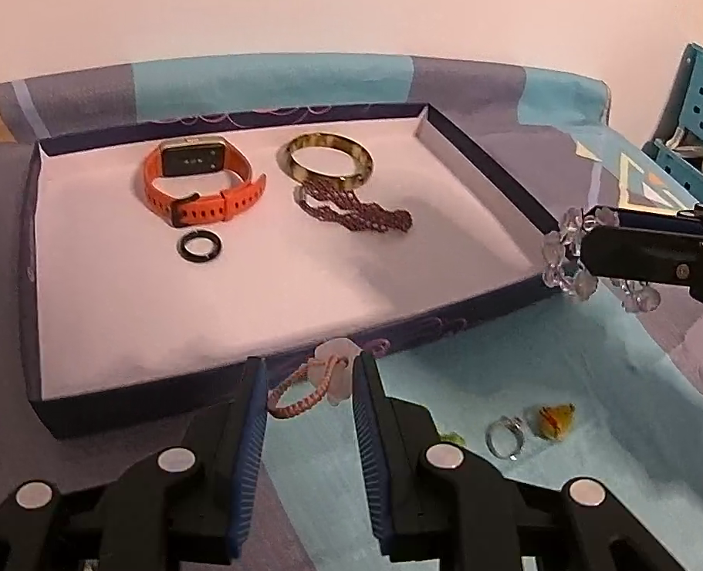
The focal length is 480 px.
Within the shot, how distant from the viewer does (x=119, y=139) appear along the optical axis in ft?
0.865

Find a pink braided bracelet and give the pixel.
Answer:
(301, 393)

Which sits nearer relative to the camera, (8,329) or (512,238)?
(8,329)

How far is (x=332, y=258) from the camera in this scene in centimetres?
26.0

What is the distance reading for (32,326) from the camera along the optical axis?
16.2 centimetres

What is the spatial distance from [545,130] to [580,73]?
0.623 ft

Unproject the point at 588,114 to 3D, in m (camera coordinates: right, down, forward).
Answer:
(0.340, -0.231, 0.578)

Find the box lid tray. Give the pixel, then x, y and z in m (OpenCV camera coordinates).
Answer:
[50, 366], at (-0.129, 0.038, 0.174)

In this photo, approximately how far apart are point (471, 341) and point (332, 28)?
289 millimetres

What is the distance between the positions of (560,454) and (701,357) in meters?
0.163

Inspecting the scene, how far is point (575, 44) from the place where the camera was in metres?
0.516

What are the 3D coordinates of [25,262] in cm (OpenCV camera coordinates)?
(-14.6, -0.8, 17.7)

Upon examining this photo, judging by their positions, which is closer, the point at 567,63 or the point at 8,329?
the point at 8,329

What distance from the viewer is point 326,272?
0.826 ft

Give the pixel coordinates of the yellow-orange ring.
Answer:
(555,418)

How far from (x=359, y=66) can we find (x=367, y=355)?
1.118 feet

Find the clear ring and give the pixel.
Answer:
(507, 436)

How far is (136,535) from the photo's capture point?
5.8 cm

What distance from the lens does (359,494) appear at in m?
0.175

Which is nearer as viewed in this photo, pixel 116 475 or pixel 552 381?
pixel 116 475

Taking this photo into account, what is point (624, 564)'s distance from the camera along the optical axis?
0.057m
